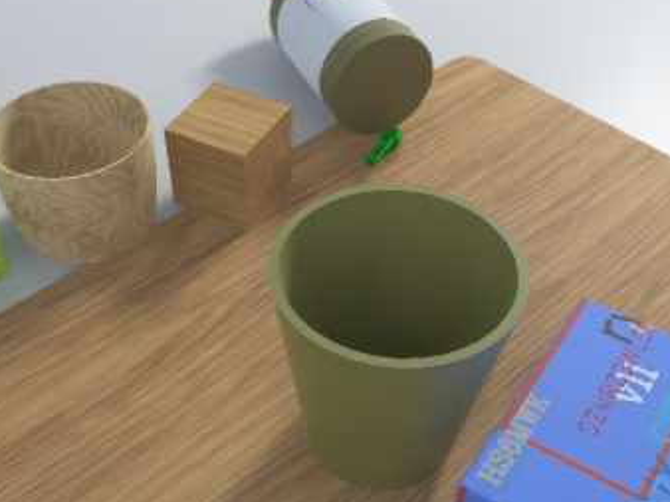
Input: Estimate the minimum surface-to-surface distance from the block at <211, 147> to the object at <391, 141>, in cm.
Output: 3.3
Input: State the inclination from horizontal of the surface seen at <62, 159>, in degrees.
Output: 81
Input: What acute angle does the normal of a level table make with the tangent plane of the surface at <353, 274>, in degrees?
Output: 9
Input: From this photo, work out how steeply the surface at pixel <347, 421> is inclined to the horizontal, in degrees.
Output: 82
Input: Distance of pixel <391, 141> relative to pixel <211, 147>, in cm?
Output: 9.4
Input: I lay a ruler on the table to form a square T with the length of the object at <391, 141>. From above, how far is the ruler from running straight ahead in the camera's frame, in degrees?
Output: 59
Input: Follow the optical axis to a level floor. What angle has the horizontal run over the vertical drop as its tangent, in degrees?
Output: 47
